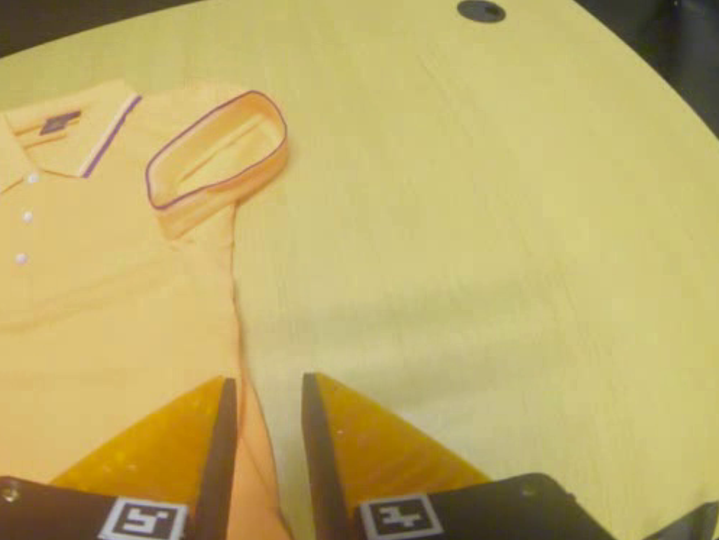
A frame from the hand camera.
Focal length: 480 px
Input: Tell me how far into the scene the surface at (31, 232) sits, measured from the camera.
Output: 0.281 m.
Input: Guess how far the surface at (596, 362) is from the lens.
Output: 0.225 m.
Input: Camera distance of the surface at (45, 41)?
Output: 0.440 m.
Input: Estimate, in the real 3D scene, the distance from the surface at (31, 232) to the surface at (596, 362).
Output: 0.384 m.
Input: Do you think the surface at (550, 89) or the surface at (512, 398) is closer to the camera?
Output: The surface at (512, 398).
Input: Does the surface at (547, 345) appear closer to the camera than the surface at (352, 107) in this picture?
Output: Yes.
